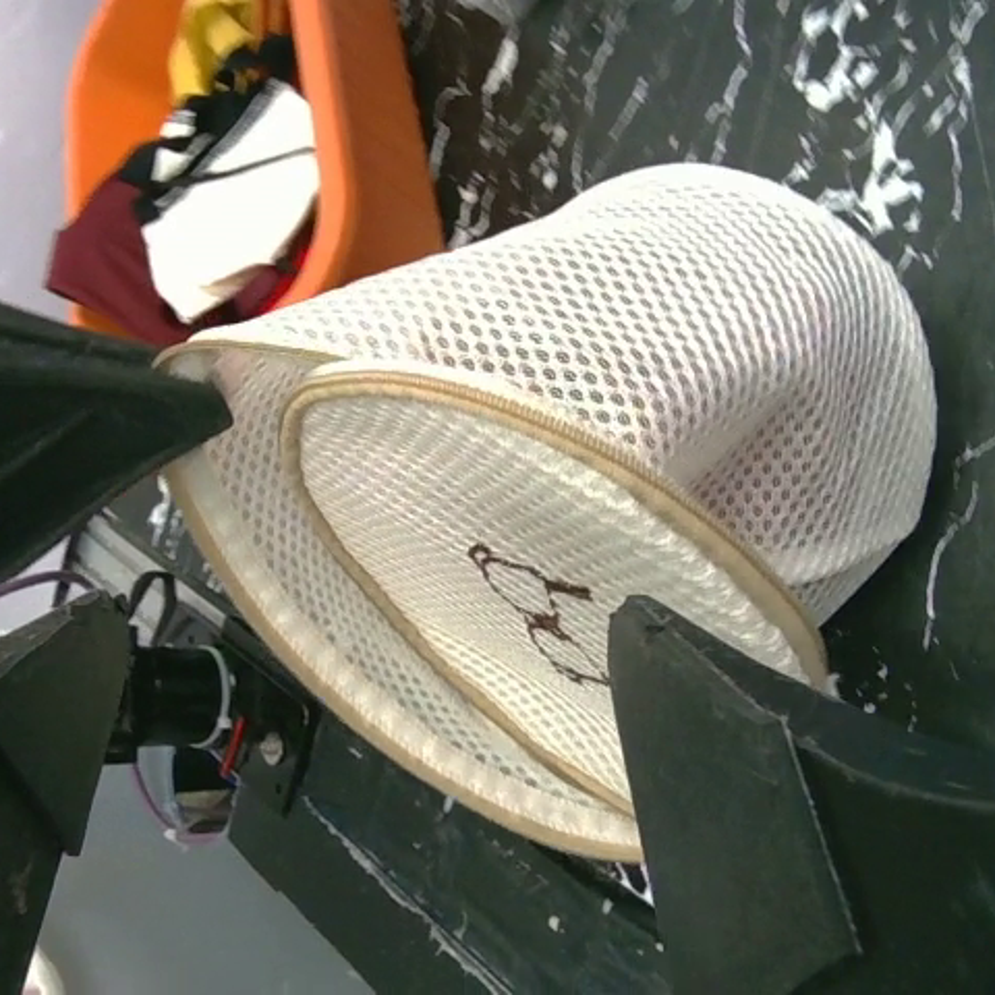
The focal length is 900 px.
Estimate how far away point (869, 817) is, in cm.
6.6
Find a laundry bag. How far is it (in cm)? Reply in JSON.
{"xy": [484, 444], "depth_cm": 18.4}
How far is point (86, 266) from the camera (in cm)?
56.3
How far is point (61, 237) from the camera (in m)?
0.57
